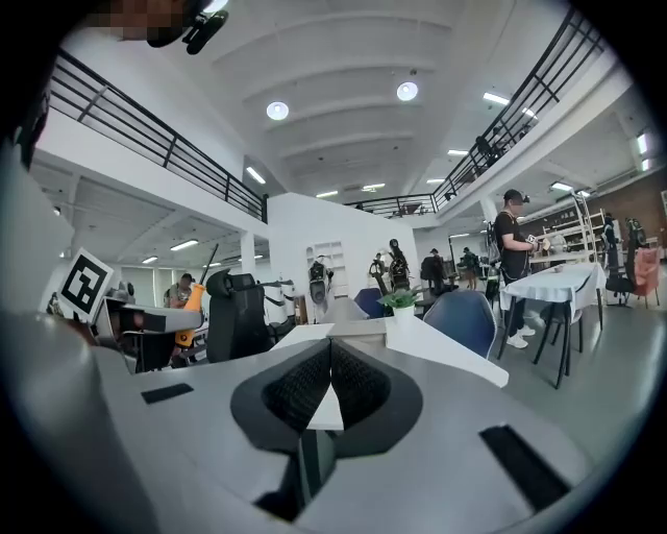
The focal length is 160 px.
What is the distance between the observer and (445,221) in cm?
438.9

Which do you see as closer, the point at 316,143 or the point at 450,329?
the point at 450,329

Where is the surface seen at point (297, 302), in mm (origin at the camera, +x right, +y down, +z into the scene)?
(-826, 882, 3473)

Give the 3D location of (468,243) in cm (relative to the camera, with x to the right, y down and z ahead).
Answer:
(555.7, -85.5, 531.7)

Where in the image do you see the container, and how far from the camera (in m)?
(355, 326), 0.655 m

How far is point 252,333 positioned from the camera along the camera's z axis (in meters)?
1.387

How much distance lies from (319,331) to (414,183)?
24.975 feet

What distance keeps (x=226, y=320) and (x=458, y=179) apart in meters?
5.645

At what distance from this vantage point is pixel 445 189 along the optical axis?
4.196 m

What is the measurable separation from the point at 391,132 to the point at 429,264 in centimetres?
487.7

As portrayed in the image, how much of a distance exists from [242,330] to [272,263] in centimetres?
294.8

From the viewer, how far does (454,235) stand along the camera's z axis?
17.675 ft

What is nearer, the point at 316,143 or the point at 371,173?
the point at 316,143

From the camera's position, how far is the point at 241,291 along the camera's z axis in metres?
1.465

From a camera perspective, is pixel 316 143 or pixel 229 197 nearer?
pixel 229 197

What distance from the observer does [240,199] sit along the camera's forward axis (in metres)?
3.663

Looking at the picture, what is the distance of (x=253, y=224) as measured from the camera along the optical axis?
362.7 cm

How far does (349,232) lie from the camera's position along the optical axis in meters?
3.879
